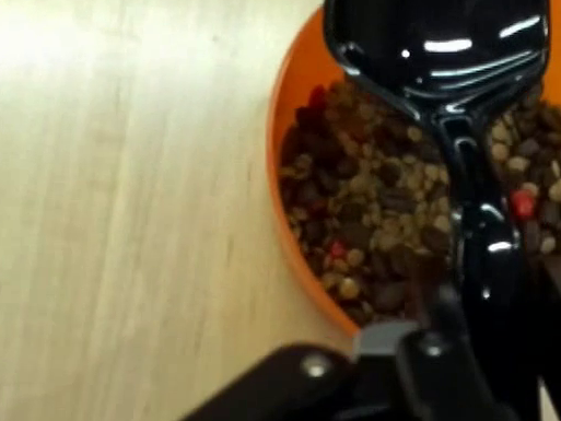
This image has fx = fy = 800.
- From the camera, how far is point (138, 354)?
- 223 mm.
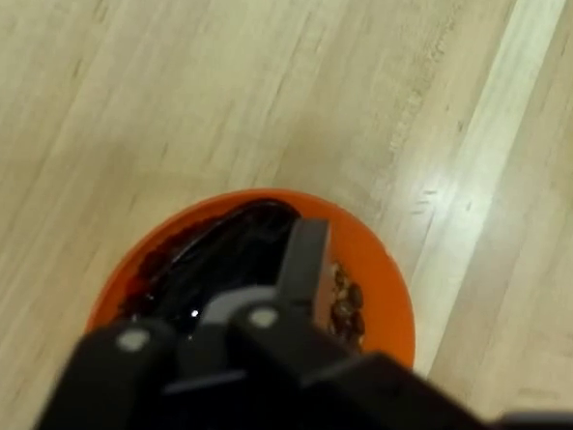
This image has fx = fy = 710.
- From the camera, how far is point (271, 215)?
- 260 mm.
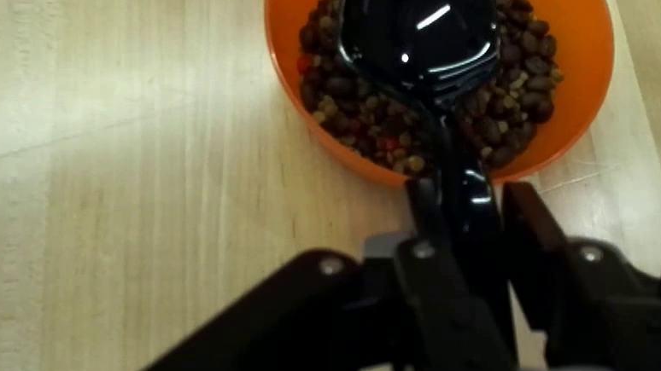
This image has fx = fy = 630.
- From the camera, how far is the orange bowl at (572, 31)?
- 224 mm.
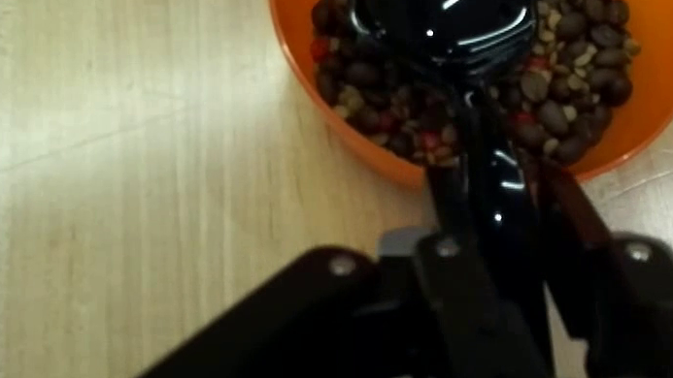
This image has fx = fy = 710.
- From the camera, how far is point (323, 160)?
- 219 mm.
